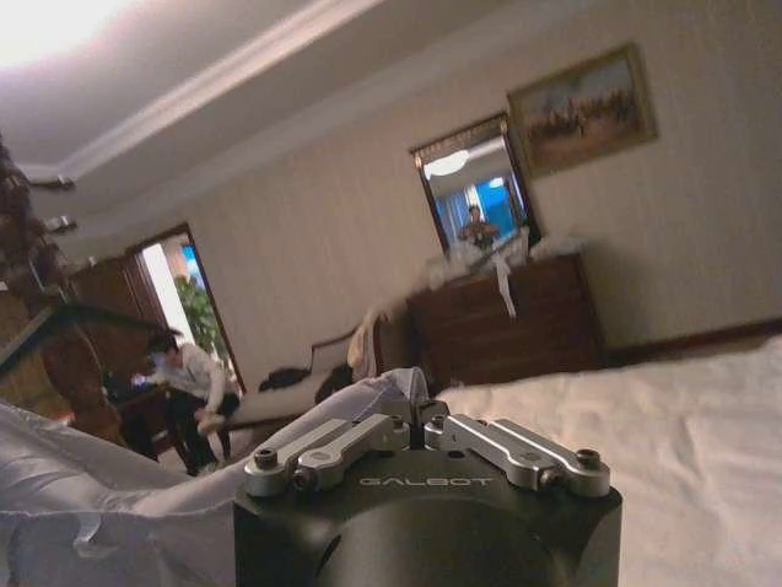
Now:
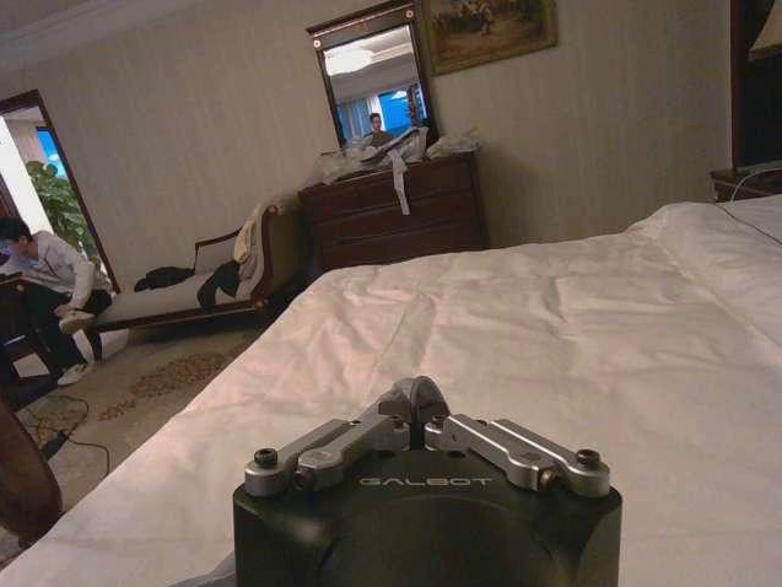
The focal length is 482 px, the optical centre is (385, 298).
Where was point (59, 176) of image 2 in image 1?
[198, 286]
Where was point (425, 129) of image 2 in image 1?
[526, 230]
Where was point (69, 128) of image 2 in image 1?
[209, 249]
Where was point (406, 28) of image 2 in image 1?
[501, 139]
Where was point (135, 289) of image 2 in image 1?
[259, 389]
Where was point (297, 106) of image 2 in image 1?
[402, 217]
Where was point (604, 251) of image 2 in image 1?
[739, 379]
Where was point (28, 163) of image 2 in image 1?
[176, 278]
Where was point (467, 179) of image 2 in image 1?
[573, 279]
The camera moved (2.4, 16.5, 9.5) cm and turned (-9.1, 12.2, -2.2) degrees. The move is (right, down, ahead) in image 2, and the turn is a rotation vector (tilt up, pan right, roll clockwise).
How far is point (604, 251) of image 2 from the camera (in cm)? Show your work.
Match in image 1: (739, 379)
Lens distortion: small
Without the rotation = (739, 379) rotated by (9.1, -12.2, 2.2) degrees = (595, 307)
Parallax in y = 307 - 251 = 56 px
Pixels from centre = 307 - 298 = 9 px
Depth = (focal length · move down - pixels from centre · move ahead) / parallax = (482 · 16.5 - 9 · 9.5) / 56 = (7953 - 85.5) / 56 = 7867.5 / 56 = 140.5 cm
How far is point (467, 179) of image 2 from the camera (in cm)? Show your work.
Match in image 1: (573, 279)
Lens distortion: small
Without the rotation = (573, 279) rotated by (9.1, -12.2, 2.2) degrees = (466, 209)
Parallax in y = 209 - 179 = 30 px
Pixels from centre = 209 - 298 = -89 px
Depth = (focal length · move down - pixels from centre · move ahead) / parallax = (482 · 16.5 - (-89) · 9.5) / 30 = (7953 - (-845.5)) / 30 = 8798.5 / 30 = 293.3 cm
